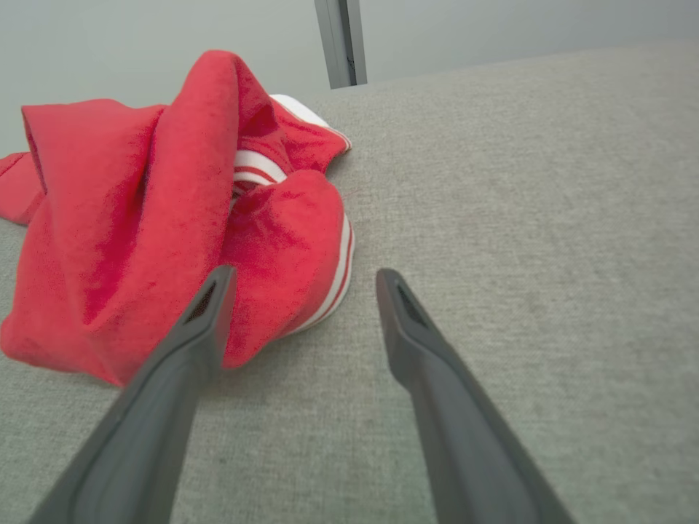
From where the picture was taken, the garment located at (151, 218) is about 11 cm away.
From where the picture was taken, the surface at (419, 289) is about 15 cm away.
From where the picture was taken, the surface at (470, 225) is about 17 cm away.
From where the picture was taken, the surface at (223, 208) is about 12 cm away.
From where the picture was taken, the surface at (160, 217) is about 11 cm away.
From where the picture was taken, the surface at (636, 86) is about 24 cm away.
